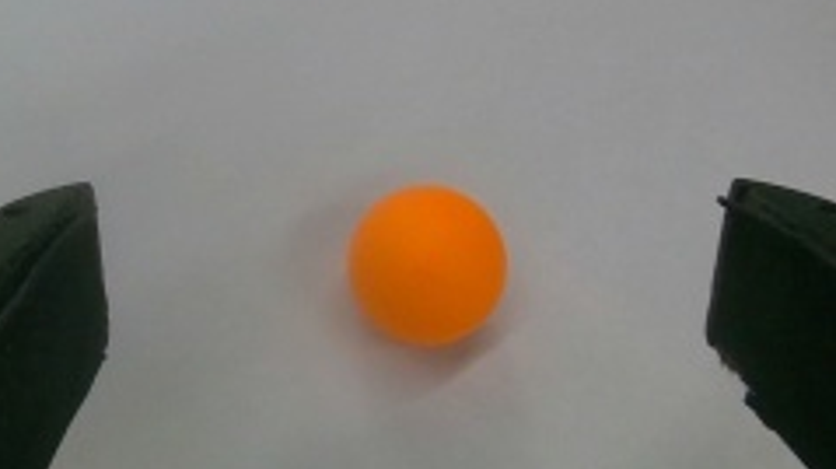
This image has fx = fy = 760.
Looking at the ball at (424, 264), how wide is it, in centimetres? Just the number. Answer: 3.9
